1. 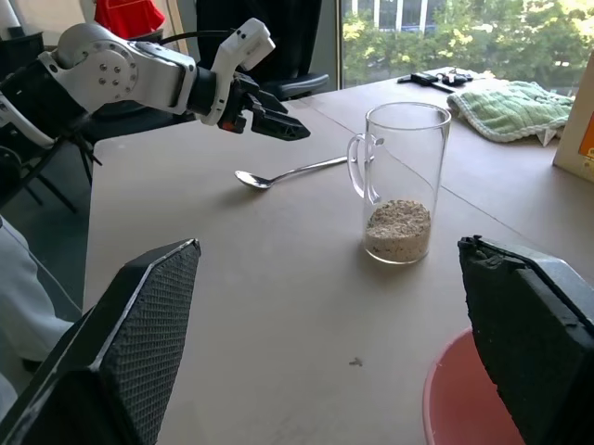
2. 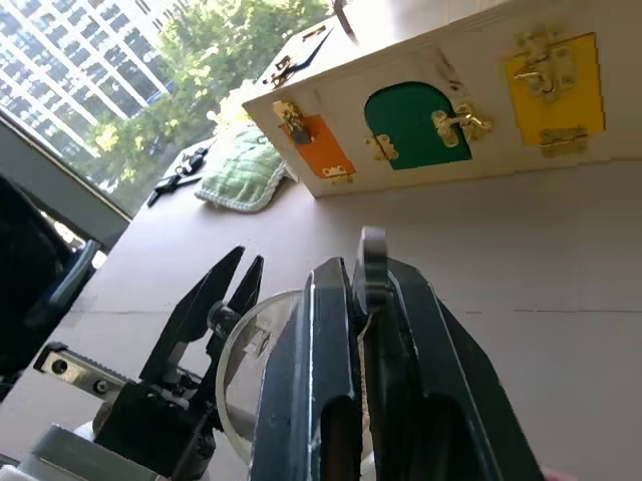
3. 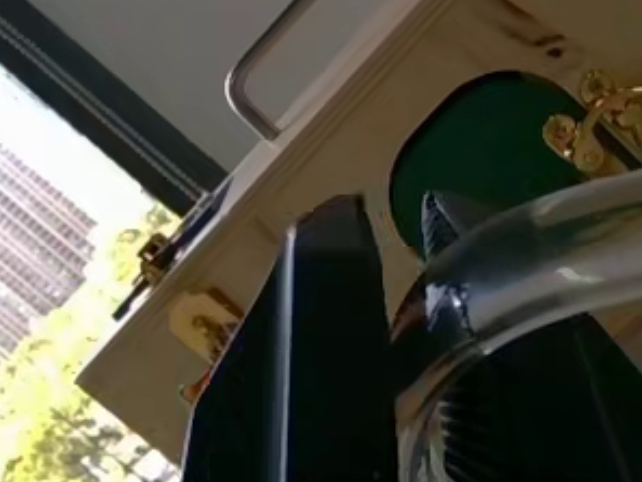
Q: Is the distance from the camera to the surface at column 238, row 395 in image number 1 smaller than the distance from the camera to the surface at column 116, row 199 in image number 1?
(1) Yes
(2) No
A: 1
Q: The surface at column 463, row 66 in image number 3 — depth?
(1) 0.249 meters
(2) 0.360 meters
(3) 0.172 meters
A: 1
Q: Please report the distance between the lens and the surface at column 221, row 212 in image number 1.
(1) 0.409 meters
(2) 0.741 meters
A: 1
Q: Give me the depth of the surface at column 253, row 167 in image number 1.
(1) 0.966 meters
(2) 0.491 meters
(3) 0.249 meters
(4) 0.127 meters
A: 2
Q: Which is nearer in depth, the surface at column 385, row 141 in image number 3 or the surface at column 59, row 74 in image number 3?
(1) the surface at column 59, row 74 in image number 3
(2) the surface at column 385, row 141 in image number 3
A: 2
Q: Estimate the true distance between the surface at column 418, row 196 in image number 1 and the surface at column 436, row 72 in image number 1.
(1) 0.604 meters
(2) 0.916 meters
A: 1
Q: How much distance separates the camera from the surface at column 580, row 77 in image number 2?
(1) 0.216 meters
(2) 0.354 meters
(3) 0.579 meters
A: 1
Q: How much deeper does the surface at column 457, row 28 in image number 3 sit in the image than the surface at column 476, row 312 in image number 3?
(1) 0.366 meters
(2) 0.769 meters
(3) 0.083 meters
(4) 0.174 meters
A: 4
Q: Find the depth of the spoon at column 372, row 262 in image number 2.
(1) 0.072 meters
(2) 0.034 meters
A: 1
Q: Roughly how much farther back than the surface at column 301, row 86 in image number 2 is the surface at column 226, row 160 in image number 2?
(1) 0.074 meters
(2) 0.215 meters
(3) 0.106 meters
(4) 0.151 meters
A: 2
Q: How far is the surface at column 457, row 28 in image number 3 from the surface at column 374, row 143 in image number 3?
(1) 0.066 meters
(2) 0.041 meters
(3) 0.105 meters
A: 2
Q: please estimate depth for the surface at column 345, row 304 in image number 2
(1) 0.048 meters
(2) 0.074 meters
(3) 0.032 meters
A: 2
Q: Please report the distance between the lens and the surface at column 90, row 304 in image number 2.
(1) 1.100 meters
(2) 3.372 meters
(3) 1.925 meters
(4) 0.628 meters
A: 4
